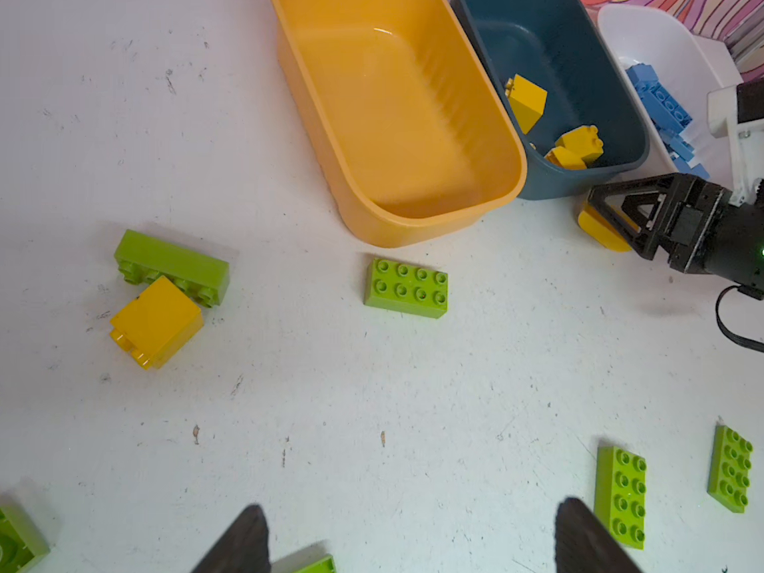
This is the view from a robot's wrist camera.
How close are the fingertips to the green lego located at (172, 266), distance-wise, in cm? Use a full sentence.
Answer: The gap between the jaw tips and the green lego located at (172, 266) is about 24.8 centimeters.
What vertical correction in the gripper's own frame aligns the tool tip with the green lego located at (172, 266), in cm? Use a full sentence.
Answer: In the gripper's frame, the vertical correction needed to align with the green lego located at (172, 266) is 3.3 centimeters down.
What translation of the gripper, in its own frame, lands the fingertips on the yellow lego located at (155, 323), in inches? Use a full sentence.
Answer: In the tool frame, the offset from the fingertips to the yellow lego located at (155, 323) is 5.9 inches left, 2.2 inches down and 6.7 inches forward.
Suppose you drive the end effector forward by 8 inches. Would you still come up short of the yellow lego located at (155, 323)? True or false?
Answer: false
